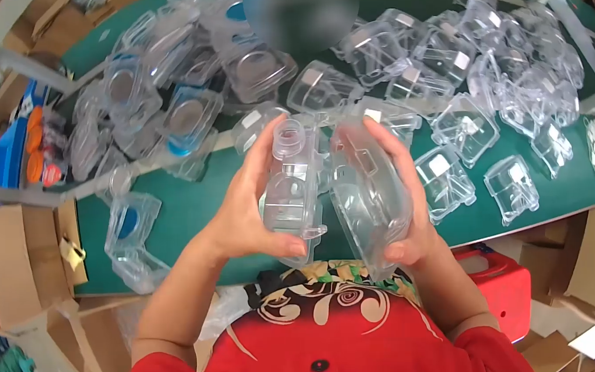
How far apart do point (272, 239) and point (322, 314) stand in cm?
10.8

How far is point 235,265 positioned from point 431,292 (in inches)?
13.93

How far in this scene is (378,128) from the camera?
0.732ft

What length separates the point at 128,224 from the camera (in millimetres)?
529

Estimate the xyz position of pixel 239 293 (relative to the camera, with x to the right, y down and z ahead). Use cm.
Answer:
(-13.7, 24.6, 57.4)

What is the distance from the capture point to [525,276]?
64.5 cm

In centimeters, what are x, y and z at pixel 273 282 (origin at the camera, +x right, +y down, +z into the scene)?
(-3.8, 15.2, 40.5)

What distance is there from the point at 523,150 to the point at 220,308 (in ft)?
2.74

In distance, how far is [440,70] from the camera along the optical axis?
1.681ft

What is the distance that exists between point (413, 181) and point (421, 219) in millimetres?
36

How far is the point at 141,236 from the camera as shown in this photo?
0.57 m

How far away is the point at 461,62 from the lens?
0.47 m

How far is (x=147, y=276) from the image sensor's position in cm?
48.2

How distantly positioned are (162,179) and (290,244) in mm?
523

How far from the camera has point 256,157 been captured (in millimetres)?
243

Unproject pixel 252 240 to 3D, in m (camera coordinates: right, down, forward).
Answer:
(-0.038, 0.045, 0.219)

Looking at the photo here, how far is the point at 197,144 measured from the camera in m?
0.55
